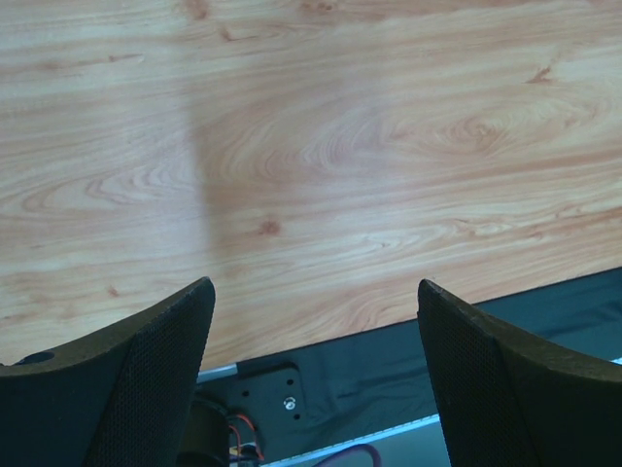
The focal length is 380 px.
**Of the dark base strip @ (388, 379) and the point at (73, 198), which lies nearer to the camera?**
The point at (73, 198)

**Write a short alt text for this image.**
Dark gripper fingers over a wood-grain surface

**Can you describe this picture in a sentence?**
Two dark gripper fingers reach in from the bottom corners over a light wood-grain surface, with a dark strip and some wires along the lower edge.

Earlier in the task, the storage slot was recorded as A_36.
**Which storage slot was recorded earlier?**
A_36

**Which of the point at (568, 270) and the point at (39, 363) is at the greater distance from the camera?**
The point at (568, 270)

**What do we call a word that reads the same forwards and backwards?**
A word that reads the same in both directions is called a palindrome.

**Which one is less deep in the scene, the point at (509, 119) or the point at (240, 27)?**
The point at (240, 27)

